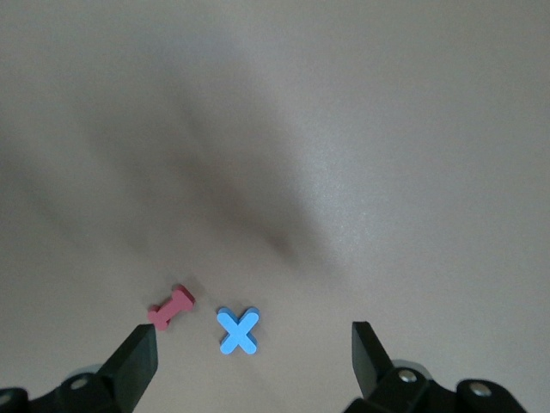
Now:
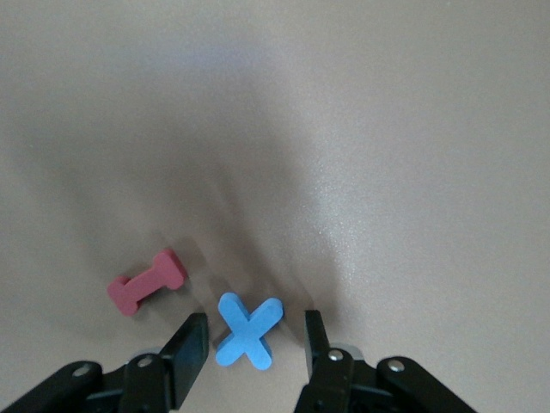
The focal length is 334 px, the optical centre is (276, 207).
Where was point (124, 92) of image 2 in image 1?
[138, 193]
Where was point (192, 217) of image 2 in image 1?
[193, 264]
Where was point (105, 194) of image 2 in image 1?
[136, 257]
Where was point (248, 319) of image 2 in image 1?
[237, 323]
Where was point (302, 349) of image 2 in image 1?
[277, 338]
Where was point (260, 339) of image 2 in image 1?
[247, 334]
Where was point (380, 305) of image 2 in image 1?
[324, 303]
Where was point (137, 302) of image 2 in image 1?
[167, 321]
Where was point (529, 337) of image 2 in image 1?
[432, 311]
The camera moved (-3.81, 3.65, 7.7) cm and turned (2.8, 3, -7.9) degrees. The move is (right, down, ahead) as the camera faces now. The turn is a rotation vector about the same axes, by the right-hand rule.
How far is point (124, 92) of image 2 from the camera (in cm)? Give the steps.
Match in image 1: (138, 193)
Lens distortion: small
With the camera's turn undone = (138, 193) rotated by (-2.8, -3, 7.9) degrees = (120, 189)
Parallax in y = 189 - 92 = 97 px
Pixels from centre = 189 - 207 = -18 px
Depth = (focal length · move down - pixels from centre · move ahead) / parallax = (334 · 3.65 - (-18) · 7.7) / 97 = (1219.1 - (-138.6)) / 97 = 1357.7 / 97 = 14.0 cm
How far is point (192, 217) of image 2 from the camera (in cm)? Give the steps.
Match in image 1: (193, 264)
Lens distortion: small
With the camera's turn undone = (193, 264) rotated by (-2.8, -3, 7.9) degrees = (165, 268)
Parallax in y = 268 - 217 = 51 px
Pixels from centre = 268 - 207 = 61 px
Depth = (focal length · move down - pixels from centre · move ahead) / parallax = (334 · 3.65 - 61 · 7.7) / 51 = (1219.1 - 469.7) / 51 = 749.4 / 51 = 14.7 cm
